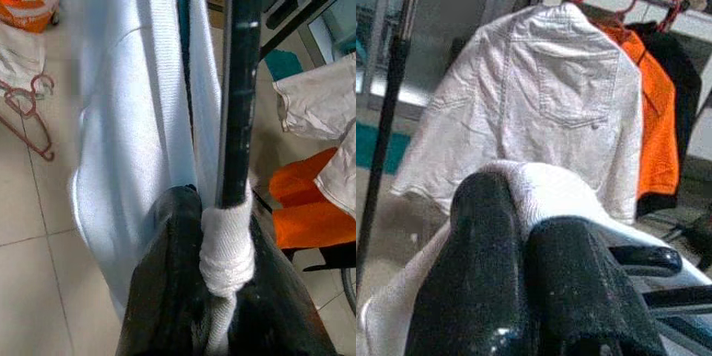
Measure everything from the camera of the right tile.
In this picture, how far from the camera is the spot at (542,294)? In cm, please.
6.5 cm

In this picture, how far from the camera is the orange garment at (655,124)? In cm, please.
92.9 cm

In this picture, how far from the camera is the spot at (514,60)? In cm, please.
87.6 cm

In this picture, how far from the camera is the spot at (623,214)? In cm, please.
91.4 cm

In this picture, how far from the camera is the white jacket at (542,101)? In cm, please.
88.3 cm

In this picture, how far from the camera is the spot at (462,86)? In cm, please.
88.6 cm

